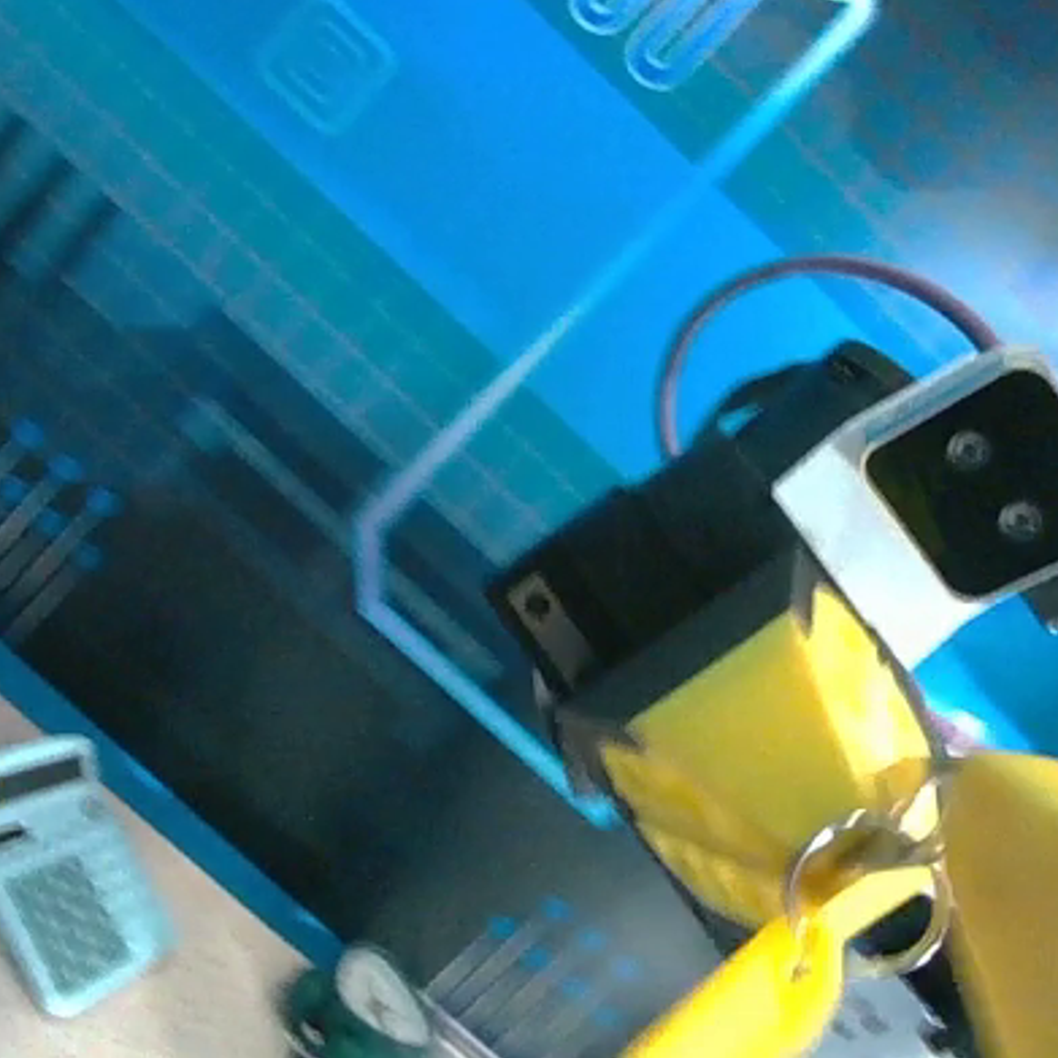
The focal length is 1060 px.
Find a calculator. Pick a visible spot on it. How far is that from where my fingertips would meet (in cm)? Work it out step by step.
Where the fingertips would meet: pixel (447, 804), depth: about 9.3 cm
Calculator: pixel (69, 880), depth: about 60.7 cm
Ahead = object depth - fingertip depth = 60.7 - 9.3 = 51.4 cm
Right of the fingertips: about -21.2 cm
Down from the fingertips: about 23.4 cm
Total distance = sqrt(ahead^2 + right^2 + down^2) = sqrt(51.4^2 + (-21.2)^2 + 23.4^2) = 60.3 cm
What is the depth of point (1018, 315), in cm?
72.8
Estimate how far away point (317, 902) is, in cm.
81.0
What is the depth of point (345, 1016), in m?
0.668
